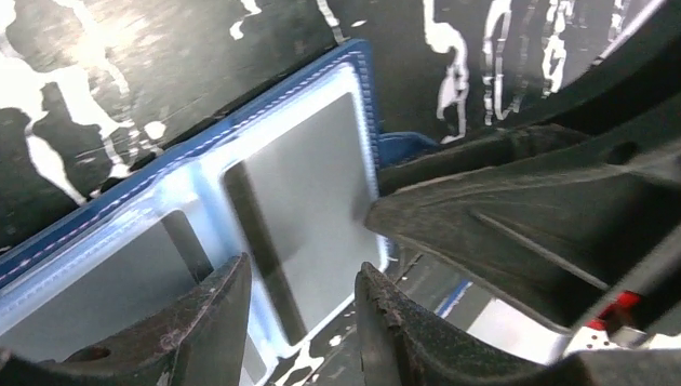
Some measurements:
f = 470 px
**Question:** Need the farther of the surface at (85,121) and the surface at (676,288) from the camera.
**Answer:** surface at (676,288)

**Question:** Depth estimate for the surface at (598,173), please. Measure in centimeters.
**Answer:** 13.6

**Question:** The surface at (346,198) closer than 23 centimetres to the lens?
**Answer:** yes

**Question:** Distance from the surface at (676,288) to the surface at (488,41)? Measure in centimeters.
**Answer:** 13.4

